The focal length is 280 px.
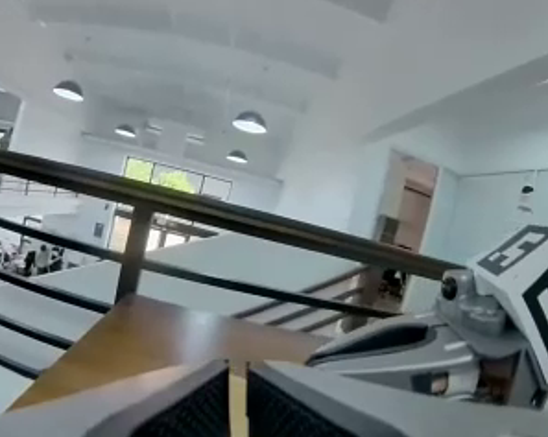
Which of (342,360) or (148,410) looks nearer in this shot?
(148,410)

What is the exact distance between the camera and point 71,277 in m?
1.960

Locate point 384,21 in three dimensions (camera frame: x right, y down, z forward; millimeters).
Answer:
(1396, -2381, 2932)

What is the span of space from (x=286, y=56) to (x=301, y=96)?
1.017 meters

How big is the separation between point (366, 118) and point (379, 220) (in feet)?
4.239

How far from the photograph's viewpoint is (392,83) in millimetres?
2629

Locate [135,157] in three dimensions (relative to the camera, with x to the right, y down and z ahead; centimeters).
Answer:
(-291.5, -132.0, 540.5)

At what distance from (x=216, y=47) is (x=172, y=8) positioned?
898 millimetres

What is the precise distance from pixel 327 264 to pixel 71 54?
575.7 centimetres

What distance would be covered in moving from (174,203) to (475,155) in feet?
13.501

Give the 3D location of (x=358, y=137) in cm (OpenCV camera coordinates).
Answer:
(102.3, -96.6, 325.3)

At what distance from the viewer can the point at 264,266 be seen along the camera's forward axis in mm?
2371

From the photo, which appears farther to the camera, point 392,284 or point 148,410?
point 392,284

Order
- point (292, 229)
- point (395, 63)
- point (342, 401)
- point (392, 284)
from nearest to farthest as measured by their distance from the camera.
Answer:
point (342, 401), point (292, 229), point (395, 63), point (392, 284)

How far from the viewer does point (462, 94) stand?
1.726 m

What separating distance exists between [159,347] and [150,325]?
85 millimetres

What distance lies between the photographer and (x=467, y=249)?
3364 mm

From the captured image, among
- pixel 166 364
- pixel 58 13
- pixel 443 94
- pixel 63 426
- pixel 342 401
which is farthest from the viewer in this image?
pixel 58 13

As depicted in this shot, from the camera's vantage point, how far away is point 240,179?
5.858 meters

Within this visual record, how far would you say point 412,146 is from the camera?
137.89 inches

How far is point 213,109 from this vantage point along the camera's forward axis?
5518mm

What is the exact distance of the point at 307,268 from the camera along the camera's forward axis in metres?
2.473
